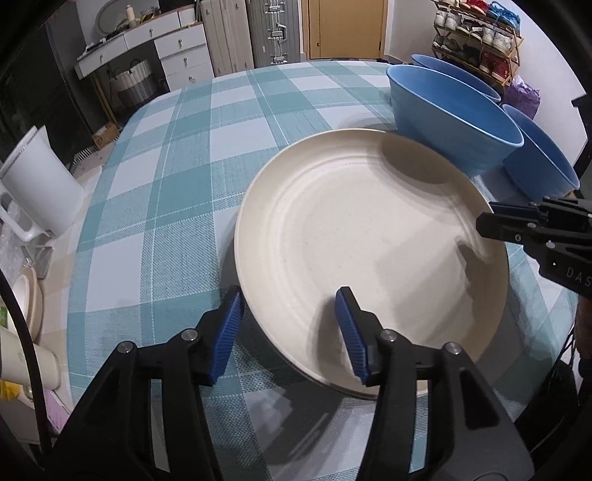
how far away is pixel (217,417) from the camera in this shot

The image puts pixel (217,417) at a depth of 11.2 centimeters.

how far behind pixel (187,355), depth-wise, is pixel (249,190)?

Pixel (249,190) sits deeper in the scene than pixel (187,355), by 9.1 centimeters.

Need depth of pixel (283,57) from the camera.

Pixel (283,57) appears at a camera distance of 140.6 centimeters.

